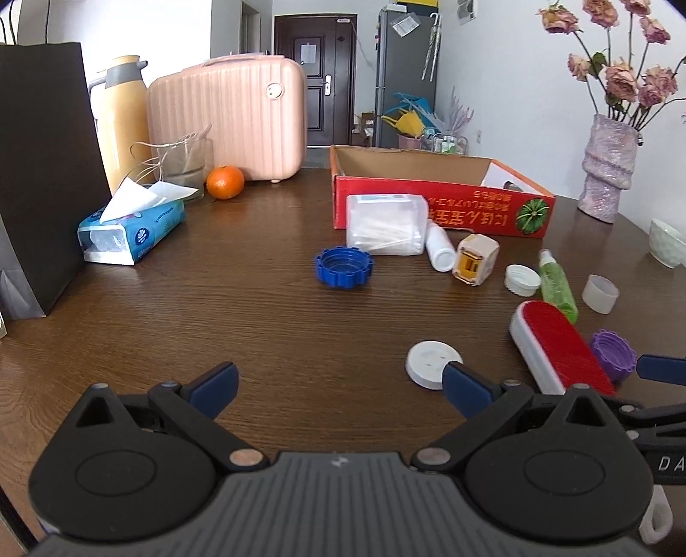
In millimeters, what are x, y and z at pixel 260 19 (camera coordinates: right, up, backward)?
(-1012, 3345, -2887)

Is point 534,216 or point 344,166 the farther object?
point 344,166

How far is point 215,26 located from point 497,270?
296.3 centimetres

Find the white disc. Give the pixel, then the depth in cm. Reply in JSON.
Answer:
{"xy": [431, 360], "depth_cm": 21.6}

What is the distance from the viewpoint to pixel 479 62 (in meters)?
1.524

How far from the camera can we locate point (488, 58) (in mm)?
1407

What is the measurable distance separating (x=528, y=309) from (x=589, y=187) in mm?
573

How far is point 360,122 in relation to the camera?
3.980 metres

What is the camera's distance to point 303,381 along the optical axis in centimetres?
21.0

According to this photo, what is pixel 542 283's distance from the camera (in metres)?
0.286

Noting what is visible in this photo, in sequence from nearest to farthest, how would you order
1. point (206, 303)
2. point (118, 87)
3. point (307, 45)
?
1. point (206, 303)
2. point (118, 87)
3. point (307, 45)

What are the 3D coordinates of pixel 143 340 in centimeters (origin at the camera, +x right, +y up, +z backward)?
(-16.5, -4.6, -23.0)

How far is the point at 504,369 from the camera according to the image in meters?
0.218

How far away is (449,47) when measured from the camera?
6.586ft

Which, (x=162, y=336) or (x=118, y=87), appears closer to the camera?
(x=162, y=336)

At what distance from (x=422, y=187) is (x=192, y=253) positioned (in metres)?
0.286

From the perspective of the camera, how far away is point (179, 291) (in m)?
0.287

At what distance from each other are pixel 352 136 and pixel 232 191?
4.299m
